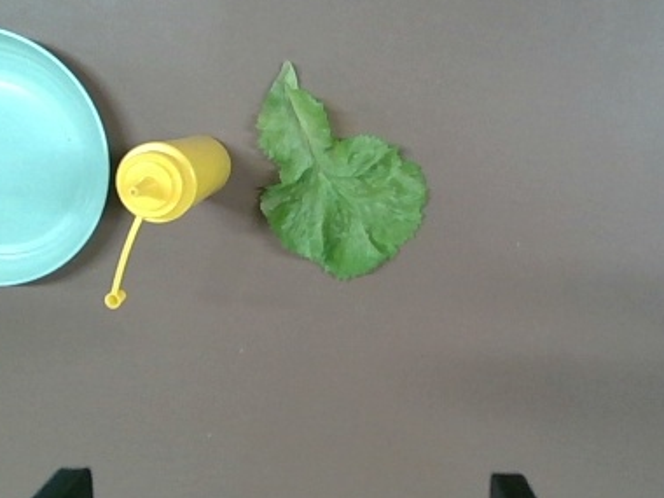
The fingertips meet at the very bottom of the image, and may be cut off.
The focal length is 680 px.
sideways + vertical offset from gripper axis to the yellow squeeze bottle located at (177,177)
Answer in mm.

Move the gripper 82mm to the left and 70mm up.

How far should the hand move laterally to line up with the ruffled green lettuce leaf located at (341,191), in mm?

14mm to the right, approximately.

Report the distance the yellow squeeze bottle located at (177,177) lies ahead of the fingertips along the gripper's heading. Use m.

It's 0.237m.

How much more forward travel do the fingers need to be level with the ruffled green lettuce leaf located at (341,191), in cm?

Estimated 37.3cm.

